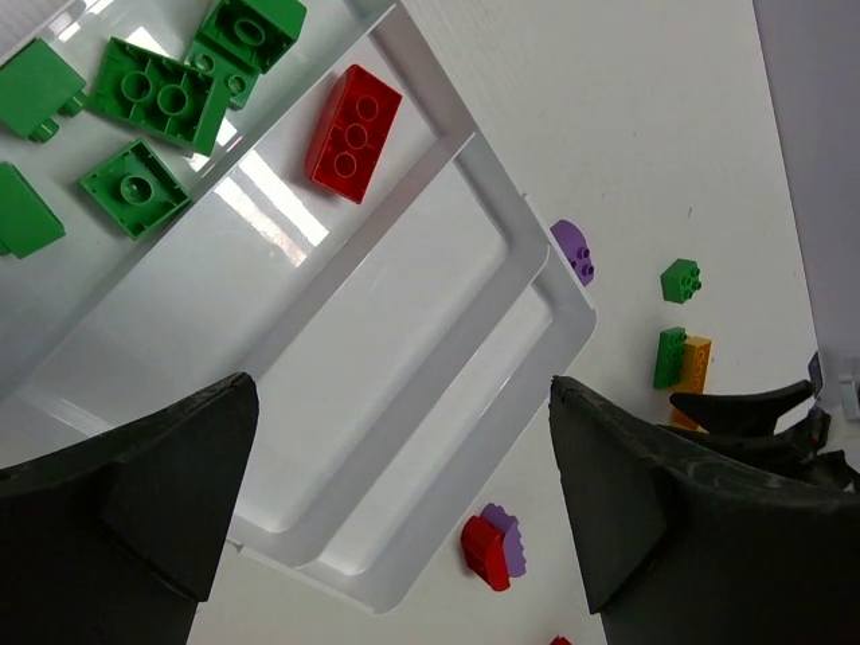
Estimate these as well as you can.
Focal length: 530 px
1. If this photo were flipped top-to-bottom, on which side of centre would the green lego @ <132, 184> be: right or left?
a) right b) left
b
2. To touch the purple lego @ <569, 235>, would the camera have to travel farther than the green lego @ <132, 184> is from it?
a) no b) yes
b
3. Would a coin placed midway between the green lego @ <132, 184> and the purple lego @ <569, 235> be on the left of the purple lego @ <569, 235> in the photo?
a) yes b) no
a
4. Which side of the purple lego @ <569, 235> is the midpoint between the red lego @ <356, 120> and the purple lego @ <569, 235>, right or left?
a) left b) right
a
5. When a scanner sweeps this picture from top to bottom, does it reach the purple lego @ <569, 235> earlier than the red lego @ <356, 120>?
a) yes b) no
b
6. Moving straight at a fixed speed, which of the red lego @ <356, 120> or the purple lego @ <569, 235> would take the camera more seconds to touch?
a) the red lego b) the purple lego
b
